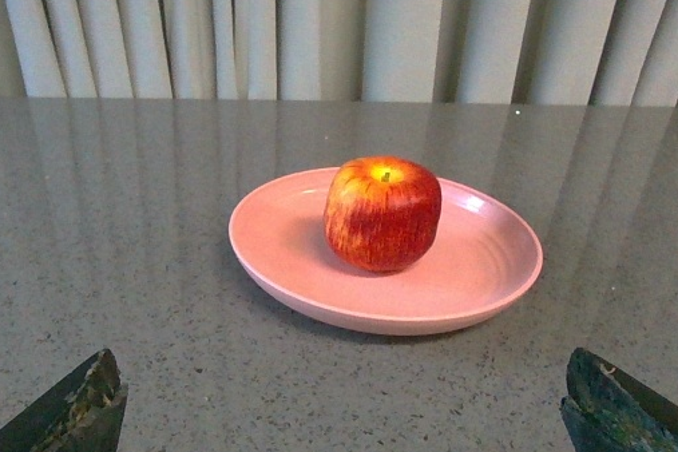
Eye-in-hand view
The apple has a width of 66 millimeters.
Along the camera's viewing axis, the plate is 330 millimeters out.
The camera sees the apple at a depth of 299 millimeters.
